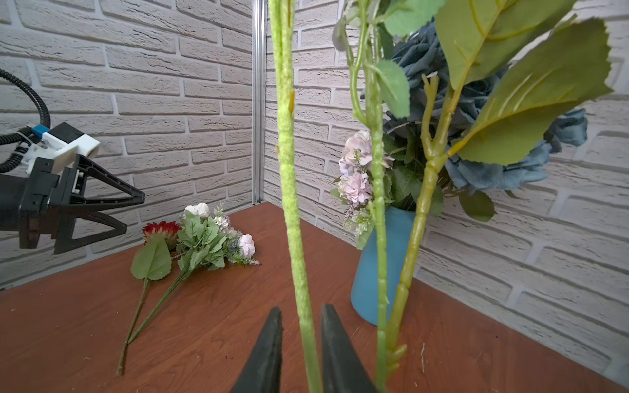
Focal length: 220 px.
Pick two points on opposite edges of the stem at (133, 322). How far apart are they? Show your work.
True span ≈ 16.0 cm
Edges: (118, 375), (147, 277)
Span in pixels = √((147 - 118)² + (375 - 277)²) = 102 px
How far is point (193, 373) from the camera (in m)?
0.312
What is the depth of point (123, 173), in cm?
56.4
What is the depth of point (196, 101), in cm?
64.7
